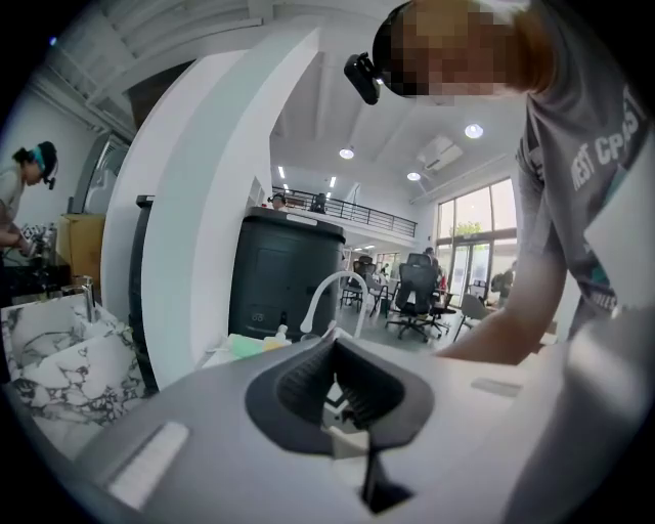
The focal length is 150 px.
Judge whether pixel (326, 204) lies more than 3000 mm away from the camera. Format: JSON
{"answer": true}
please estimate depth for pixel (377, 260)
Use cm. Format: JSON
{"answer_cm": 687.3}
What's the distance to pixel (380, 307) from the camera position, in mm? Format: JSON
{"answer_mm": 3059}
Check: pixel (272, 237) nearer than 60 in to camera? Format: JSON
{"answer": true}
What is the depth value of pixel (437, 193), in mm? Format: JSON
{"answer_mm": 5019}
